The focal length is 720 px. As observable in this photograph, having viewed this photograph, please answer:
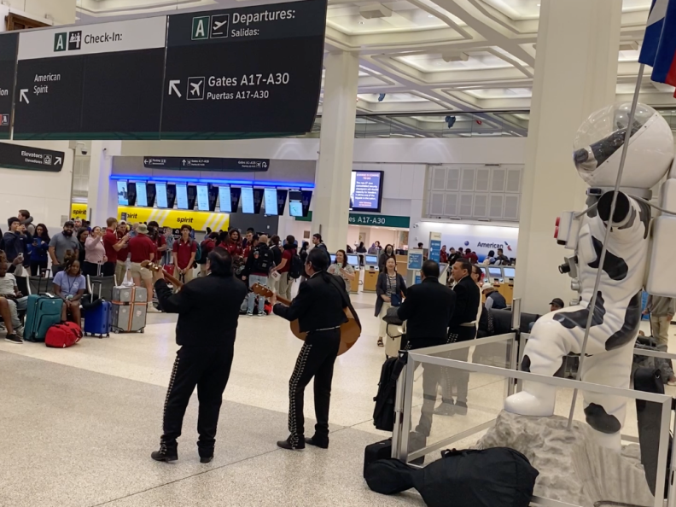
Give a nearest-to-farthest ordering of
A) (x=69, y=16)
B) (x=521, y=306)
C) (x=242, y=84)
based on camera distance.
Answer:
(x=242, y=84), (x=521, y=306), (x=69, y=16)

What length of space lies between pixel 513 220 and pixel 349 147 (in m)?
9.74

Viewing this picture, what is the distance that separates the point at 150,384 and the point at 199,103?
9.80 feet

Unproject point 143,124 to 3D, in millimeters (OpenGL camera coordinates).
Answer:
(-1960, 1305, -7249)

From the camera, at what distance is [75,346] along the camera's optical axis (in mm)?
9539

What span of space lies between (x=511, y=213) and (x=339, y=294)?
22.9 meters

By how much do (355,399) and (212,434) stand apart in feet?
8.91

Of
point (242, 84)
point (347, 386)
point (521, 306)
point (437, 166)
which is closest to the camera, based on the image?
point (242, 84)

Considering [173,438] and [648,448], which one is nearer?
[648,448]

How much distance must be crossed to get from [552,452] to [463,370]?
0.75 m

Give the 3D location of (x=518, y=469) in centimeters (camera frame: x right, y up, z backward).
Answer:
(108, -129, -430)

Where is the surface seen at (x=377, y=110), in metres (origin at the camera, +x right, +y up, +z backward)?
(1.65, 5.96, -29.96)

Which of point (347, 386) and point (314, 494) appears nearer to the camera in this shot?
point (314, 494)

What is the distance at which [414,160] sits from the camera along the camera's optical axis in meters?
29.0

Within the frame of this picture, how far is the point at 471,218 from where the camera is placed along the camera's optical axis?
2870 centimetres

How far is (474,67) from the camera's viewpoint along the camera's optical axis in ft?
74.1

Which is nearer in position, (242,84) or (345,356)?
(242,84)

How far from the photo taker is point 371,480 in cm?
486

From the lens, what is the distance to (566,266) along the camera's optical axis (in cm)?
534

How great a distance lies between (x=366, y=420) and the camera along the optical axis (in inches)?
269

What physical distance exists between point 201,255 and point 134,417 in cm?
1112

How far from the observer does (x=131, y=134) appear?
733 centimetres

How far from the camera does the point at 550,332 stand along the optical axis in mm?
4890
